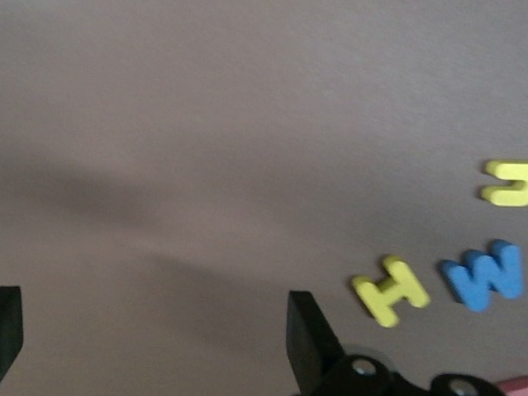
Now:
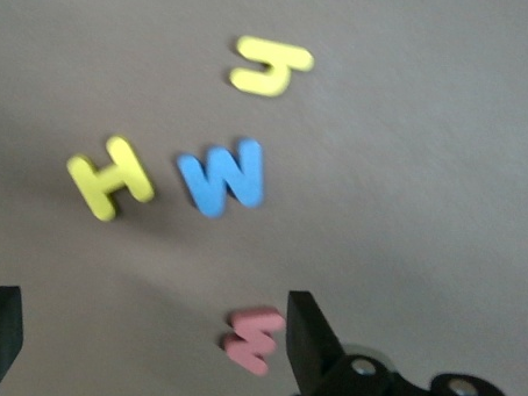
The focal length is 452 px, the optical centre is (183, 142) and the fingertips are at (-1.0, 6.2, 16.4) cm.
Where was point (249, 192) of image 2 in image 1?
[510, 287]
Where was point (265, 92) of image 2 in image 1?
[519, 203]
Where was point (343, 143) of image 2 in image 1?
out of view
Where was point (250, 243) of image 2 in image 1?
[511, 327]
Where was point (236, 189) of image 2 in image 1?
[499, 286]
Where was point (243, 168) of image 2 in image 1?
[505, 269]
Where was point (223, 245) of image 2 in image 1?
[487, 331]
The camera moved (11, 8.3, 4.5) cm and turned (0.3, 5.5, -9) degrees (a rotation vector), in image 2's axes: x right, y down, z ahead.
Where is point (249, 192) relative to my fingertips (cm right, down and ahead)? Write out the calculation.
Same point in image 1: (510, 287)
Lens distortion: small
Without the rotation = (510, 287) rotated by (-0.3, -5.5, 9) degrees = (424, 324)
Parallax in x = 424 − 249 = 175 px
Pixels from centre = 424 − 183 = 241 px
Depth = (focal length × move right − pixels from centre × move ahead) ÷ parallax = (452 × 11 − 241 × 4.5) ÷ 175 = (4972 − 1084.5) ÷ 175 = 3887.5 ÷ 175 = 22.2 cm
Right of the camera = (x − centre x) × depth ÷ focal length = (249 − 183) × 22.2 ÷ 452 = 3.2 cm
Down from the camera = (y − centre y) × depth ÷ focal length = (192 − 142) × 22.2 ÷ 452 = 2.5 cm
From the fingertips = (right, down, depth) − fingertips = (3.2, 2.5, 22.2) − (-1.0, 6.2, 16.4) = (4.2, -3.7, 5.8) cm
Between the fingers? no
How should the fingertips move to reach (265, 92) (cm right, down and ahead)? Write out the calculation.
Same point in image 1: (519, 203)
Lens distortion: small
Without the rotation = (519, 203) rotated by (-0.3, -5.5, 9) degrees = (444, 247)
Parallax in x = 444 − 265 = 179 px
Pixels from centre = 444 − 183 = 261 px
Depth = (focal length × move right − pixels from centre × move ahead) ÷ parallax = (452 × 11 − 261 × 4.5) ÷ 179 = (4972 − 1174.5) ÷ 179 = 3797.5 ÷ 179 = 21.2 cm
Right of the camera = (x − centre x) × depth ÷ focal length = (265 − 183) × 21.2 ÷ 452 = 3.8 cm
Down from the camera = (y − centre y) × depth ÷ focal length = (92 − 142) × 21.2 ÷ 452 = -2.3 cm
From the fingertips = (right, down, depth) − fingertips = (3.8, -2.3, 21.2) − (-1.0, 6.2, 16.4) = (4.8, -8.5, 4.8) cm
Between the fingers? no
